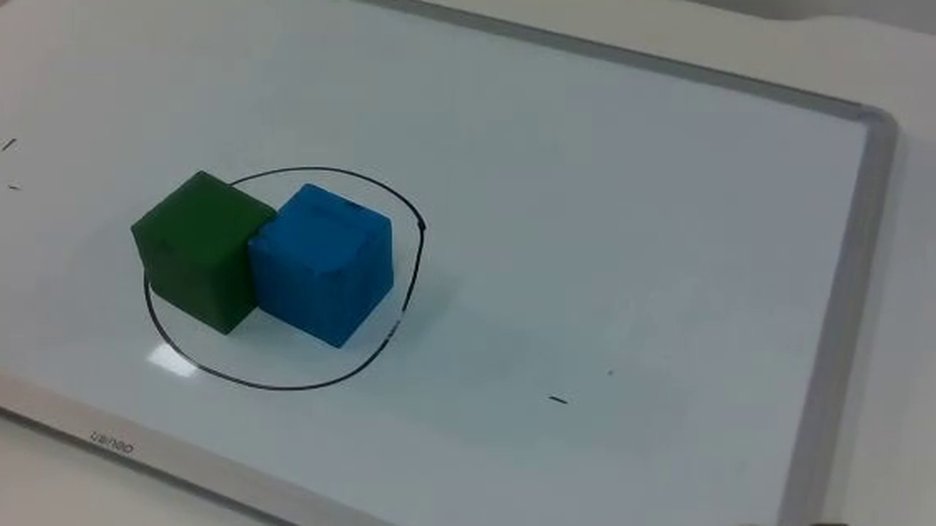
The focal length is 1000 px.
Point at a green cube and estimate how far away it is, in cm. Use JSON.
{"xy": [192, 240], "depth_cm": 46.7}
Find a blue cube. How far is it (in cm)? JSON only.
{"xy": [319, 260], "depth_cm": 45.5}
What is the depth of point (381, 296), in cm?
50.5
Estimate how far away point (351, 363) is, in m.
0.481
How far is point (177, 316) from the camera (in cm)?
50.3
